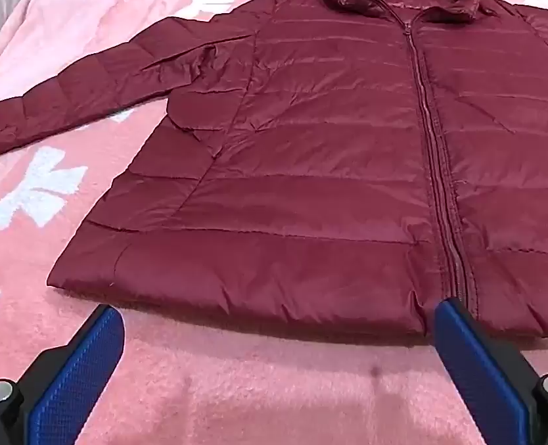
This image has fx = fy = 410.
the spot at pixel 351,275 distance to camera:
8.0 inches
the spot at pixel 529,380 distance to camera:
2.8 inches
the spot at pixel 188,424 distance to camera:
7.7 inches
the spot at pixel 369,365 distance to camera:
8.1 inches
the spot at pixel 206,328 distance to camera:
9.2 inches
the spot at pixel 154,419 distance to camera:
7.7 inches
